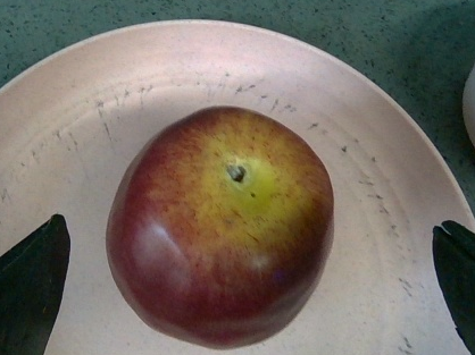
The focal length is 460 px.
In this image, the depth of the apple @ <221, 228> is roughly 12.4 centimeters.
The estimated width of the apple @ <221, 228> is 6.8 centimeters.
